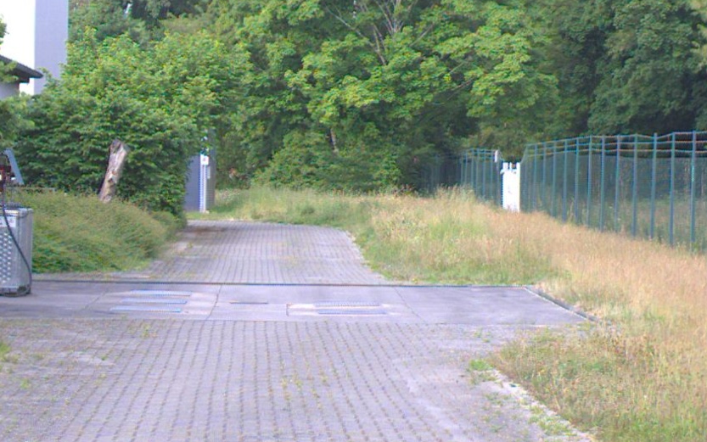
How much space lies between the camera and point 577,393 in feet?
72.8

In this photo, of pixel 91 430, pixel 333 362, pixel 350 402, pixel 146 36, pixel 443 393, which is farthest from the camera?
pixel 146 36

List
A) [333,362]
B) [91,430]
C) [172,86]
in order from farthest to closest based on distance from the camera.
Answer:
1. [172,86]
2. [333,362]
3. [91,430]

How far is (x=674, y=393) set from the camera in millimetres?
21278

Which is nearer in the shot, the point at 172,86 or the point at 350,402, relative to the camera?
the point at 350,402

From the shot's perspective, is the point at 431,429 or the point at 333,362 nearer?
the point at 431,429

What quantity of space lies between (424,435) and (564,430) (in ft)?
3.63

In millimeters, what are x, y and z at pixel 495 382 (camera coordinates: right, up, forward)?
(1199, -1354, 24616)

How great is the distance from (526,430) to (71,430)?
3.09 meters

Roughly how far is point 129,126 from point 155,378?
40.4m

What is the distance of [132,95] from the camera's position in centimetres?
7191

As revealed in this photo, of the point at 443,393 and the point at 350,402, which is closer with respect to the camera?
the point at 350,402

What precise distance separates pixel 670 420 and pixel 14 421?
4.35 meters

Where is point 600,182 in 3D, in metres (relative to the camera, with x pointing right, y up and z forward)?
(6.40, 0.98, 75.33)

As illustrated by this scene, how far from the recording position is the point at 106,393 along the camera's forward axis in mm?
22074

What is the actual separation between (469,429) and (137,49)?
56.4 metres

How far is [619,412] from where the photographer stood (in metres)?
20.2

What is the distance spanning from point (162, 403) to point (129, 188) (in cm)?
3301

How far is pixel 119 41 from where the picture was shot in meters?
76.9

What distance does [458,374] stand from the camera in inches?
1007

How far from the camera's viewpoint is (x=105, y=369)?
24.8 metres

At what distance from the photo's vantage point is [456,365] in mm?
26568

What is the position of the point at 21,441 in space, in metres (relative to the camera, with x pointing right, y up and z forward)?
(-2.05, -1.35, 17.95)
